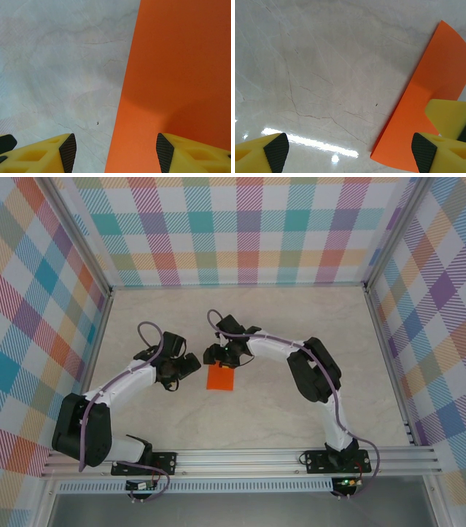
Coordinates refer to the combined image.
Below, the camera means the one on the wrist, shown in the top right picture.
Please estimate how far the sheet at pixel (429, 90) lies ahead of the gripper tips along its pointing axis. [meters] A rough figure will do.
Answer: 0.10 m along the approach axis.
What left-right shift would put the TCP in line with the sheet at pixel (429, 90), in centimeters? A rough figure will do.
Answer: Should be 11 cm to the right.
